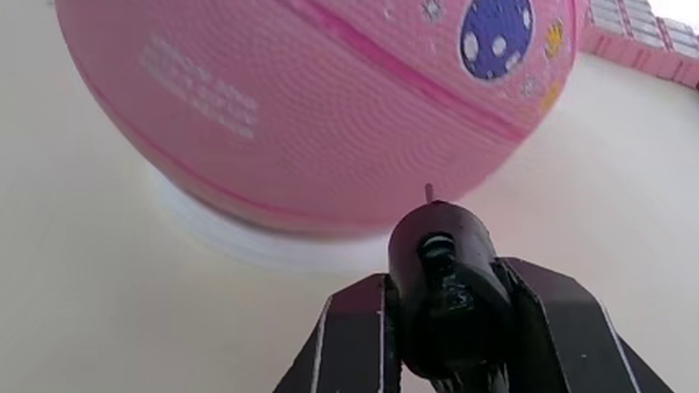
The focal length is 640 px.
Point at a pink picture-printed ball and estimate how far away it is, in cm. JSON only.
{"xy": [321, 40], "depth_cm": 14.9}
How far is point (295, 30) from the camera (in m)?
0.148
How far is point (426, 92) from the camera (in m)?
0.162
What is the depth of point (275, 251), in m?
0.237
